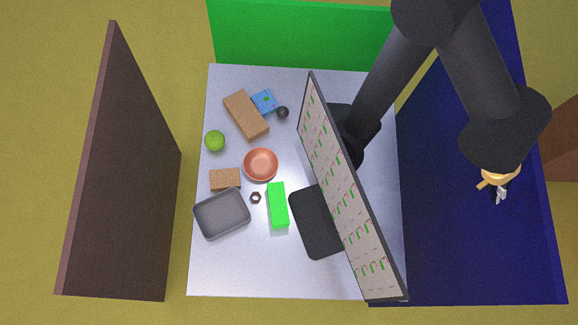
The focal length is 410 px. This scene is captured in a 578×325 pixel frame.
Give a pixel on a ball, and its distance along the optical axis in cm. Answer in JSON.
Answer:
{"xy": [282, 112], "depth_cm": 133.3}

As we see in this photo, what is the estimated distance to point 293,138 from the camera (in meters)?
1.35

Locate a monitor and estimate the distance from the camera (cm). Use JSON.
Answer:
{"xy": [340, 205], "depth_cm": 101.1}

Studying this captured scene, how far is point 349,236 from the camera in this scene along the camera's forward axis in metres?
1.03

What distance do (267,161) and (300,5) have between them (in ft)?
1.74

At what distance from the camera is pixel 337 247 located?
1.23m

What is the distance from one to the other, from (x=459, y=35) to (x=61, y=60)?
2.46 meters

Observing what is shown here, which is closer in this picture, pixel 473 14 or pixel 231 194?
pixel 473 14

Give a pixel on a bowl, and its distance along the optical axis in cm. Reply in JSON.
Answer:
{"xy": [260, 164], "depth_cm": 130.8}

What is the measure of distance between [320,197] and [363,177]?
0.16 metres

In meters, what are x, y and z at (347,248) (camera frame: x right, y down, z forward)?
(0.152, 0.225, 1.080)

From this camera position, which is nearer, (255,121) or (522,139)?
(522,139)

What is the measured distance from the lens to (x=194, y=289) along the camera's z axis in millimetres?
1173

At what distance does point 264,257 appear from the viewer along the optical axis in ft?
3.99

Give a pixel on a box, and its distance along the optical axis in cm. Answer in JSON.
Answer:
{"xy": [246, 115], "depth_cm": 131.8}

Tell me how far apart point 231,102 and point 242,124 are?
0.286ft

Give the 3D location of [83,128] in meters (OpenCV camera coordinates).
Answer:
(-1.149, -0.193, 2.314)

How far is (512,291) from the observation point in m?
0.91

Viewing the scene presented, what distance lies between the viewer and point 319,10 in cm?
138.6

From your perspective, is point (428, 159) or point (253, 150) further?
point (428, 159)

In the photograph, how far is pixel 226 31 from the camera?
4.935 ft
